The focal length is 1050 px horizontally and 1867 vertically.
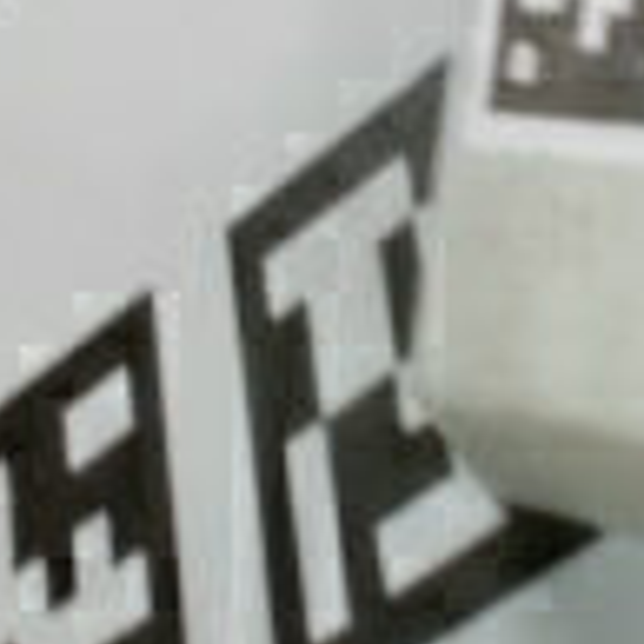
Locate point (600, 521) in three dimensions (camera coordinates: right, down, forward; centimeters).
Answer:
(3.5, 1.4, 12.8)

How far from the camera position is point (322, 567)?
15.0 cm

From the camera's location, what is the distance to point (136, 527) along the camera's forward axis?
16.6 cm

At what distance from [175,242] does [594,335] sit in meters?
0.084

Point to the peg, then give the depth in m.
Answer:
(607,69), 0.113 m

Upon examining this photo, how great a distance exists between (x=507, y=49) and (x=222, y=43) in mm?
69

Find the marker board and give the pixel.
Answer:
[116, 322]

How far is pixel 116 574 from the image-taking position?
0.166 metres

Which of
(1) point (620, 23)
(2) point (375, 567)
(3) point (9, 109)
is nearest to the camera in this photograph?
(1) point (620, 23)

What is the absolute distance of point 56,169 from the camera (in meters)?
0.187

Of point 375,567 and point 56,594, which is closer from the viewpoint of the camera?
point 375,567

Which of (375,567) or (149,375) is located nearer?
(375,567)

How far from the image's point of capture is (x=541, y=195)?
113mm

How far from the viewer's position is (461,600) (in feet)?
0.459

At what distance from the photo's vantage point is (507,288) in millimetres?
112

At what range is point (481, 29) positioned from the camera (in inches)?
4.75

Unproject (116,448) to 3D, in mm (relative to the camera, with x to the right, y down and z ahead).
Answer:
(-33, 11, 170)

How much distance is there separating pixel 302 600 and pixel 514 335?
5.1 centimetres
